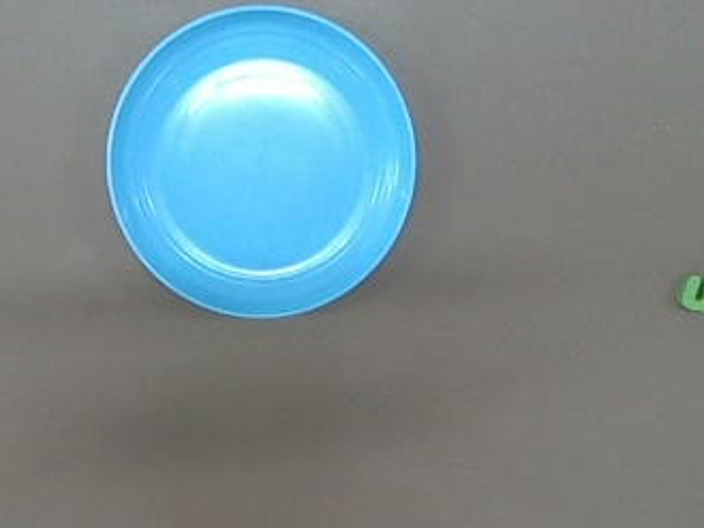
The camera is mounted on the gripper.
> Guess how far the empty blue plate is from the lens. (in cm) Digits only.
54.3
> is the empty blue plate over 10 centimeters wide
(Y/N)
Y
